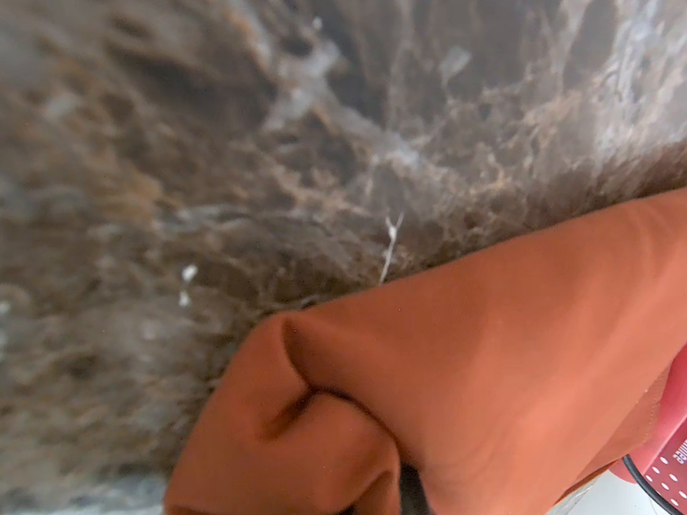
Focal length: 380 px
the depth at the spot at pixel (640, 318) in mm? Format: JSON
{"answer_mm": 118}
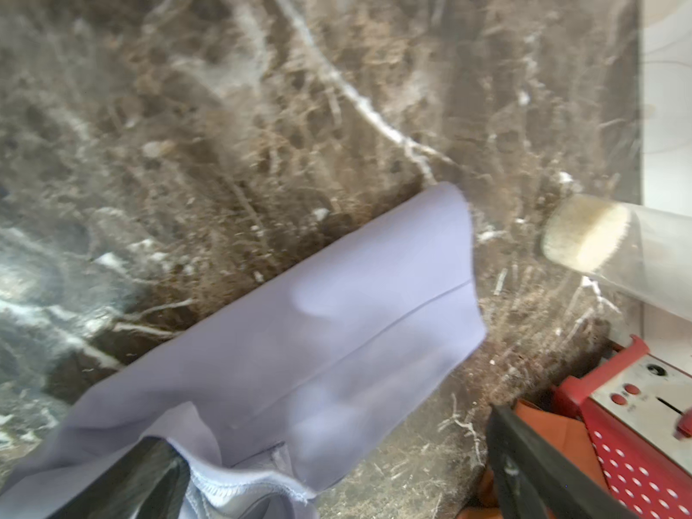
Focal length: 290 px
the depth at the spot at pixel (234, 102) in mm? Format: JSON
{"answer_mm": 132}
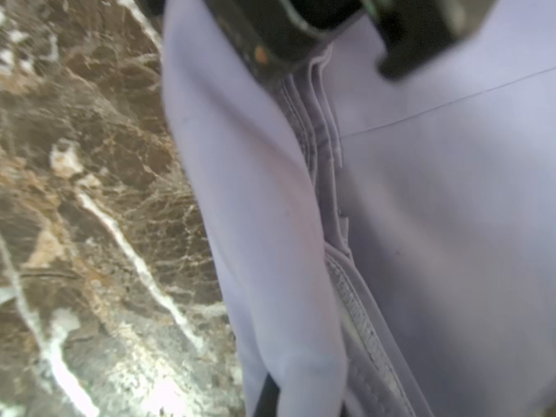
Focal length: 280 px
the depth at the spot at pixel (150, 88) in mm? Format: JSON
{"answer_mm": 134}
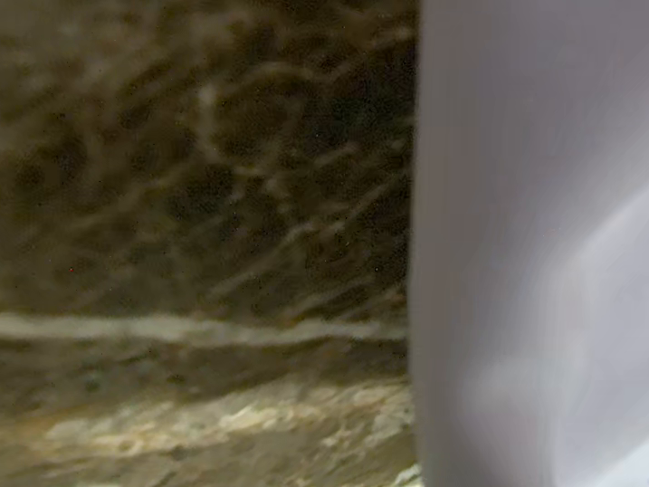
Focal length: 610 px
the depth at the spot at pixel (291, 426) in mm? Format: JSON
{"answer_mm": 102}
